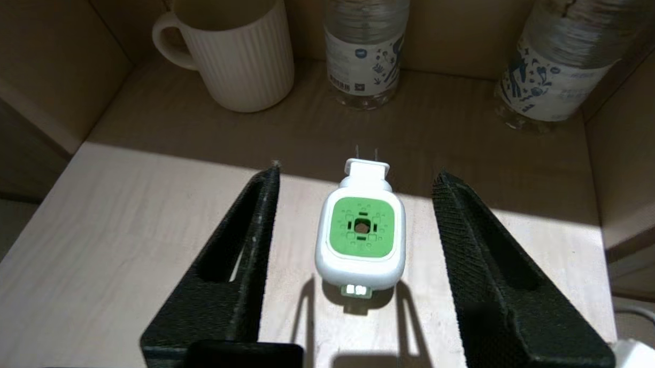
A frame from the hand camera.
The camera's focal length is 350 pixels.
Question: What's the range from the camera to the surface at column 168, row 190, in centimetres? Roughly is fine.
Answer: 30cm.

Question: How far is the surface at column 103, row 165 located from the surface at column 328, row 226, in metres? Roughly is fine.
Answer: 0.24m.

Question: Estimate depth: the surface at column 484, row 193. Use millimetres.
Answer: 292mm.

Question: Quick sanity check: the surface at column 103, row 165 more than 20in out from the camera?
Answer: No.

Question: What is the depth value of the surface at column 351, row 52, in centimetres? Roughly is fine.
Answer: 28cm.

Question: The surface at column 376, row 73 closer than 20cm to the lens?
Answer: No.

